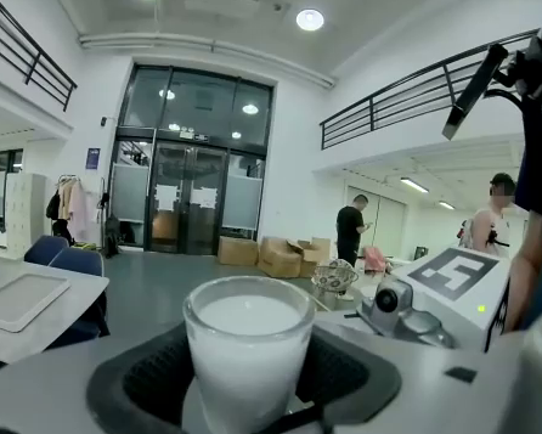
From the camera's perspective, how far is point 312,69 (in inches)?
157.35

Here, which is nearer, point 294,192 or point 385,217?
point 294,192

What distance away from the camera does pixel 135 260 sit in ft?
9.375

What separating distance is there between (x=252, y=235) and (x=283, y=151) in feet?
7.131

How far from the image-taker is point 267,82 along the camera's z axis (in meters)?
4.176

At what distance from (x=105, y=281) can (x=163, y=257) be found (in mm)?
3220

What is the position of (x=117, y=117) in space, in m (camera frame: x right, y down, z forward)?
(-3.278, -2.302, 2.966)

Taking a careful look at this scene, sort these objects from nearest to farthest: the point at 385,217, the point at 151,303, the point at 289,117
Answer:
the point at 151,303
the point at 289,117
the point at 385,217

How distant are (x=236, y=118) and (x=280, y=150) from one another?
132.6 centimetres

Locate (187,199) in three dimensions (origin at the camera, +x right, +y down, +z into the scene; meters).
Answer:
(-1.851, -0.406, 3.838)

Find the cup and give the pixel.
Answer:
(248, 345)

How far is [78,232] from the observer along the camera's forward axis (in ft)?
8.075

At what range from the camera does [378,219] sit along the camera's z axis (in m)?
5.883

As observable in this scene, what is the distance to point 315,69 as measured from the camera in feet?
13.220

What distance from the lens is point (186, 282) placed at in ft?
8.314

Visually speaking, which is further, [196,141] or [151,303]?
[196,141]

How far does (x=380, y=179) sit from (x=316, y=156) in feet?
7.719

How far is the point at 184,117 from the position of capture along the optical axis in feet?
12.148
